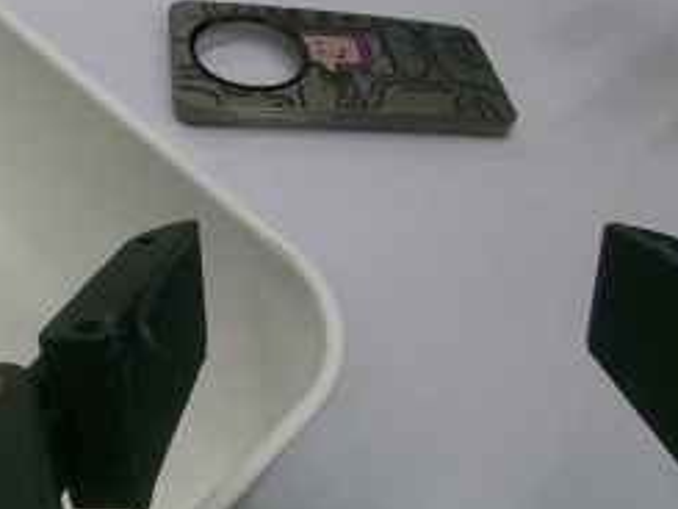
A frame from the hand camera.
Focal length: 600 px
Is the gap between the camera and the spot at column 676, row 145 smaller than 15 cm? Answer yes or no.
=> no
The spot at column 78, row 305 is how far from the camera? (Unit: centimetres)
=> 7.1 cm
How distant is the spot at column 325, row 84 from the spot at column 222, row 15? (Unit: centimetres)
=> 6.5 cm
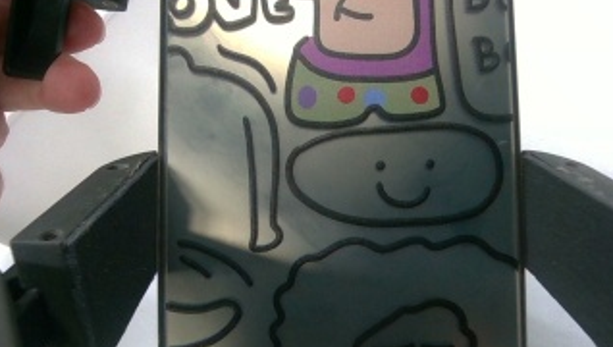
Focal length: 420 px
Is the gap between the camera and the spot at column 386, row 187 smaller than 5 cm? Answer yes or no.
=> no
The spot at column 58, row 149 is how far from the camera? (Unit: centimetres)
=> 24.7 cm
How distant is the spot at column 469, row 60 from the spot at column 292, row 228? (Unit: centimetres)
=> 5.7 cm
